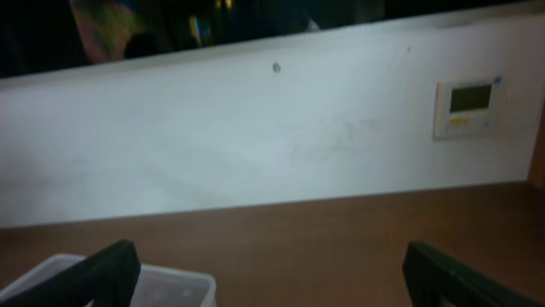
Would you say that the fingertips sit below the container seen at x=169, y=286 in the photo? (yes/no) No.
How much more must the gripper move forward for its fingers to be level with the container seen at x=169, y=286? 20.5 centimeters more.
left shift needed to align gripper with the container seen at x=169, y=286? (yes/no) Yes.
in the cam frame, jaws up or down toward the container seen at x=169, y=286 Camera frame says down.
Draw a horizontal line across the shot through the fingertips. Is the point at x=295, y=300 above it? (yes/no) No.
